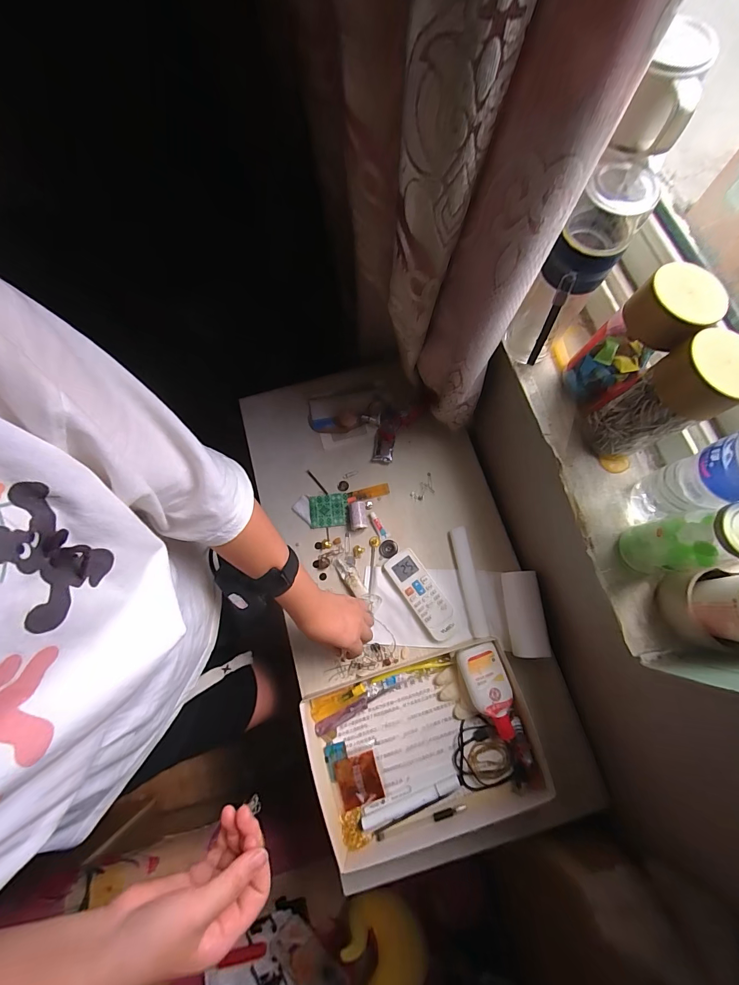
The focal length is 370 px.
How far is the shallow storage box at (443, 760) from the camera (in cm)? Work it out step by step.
Opposite edges: (319, 803), (536, 730)
Physical size parallel to the image plane ≈ 32.8 cm
Size in the image = √((536 − 319)² + (803 − 730)²) = 229 px
Depth = focal length × physical size ÷ size in the image = 370 × 32.8 ÷ 229 = 53.0 cm
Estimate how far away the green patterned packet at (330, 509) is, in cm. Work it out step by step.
Opposite edges: (309, 511), (348, 511)
Physical size parallel to the image plane ≈ 6.7 cm
Size in the image = 348 − 309 = 39 px
Depth = focal length × physical size ÷ size in the image = 370 × 6.7 ÷ 39 = 63.6 cm
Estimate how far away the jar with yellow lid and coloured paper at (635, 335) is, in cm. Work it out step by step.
Opposite edges: (563, 386), (714, 277)
Physical size parallel to the image plane ≈ 20.7 cm
Size in the image = √((714 − 563)² + (386 − 277)²) = 186 px
Depth = focal length × physical size ÷ size in the image = 370 × 20.7 ÷ 186 = 41.2 cm
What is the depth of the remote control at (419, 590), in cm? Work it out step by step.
Opposite edges: (394, 555), (450, 637)
Physical size parallel to the image plane ≈ 16.1 cm
Size in the image = √((450 − 394)² + (637 − 555)²) = 99 px
Depth = focal length × physical size ÷ size in the image = 370 × 16.1 ÷ 99 = 60.2 cm
